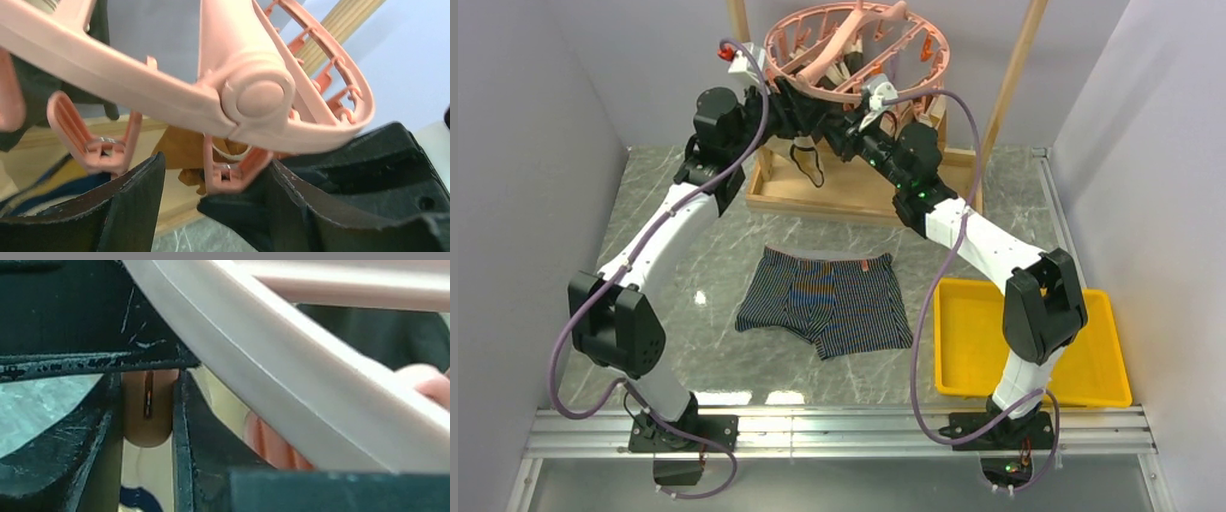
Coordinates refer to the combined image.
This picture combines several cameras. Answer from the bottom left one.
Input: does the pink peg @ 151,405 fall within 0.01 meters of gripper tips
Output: no
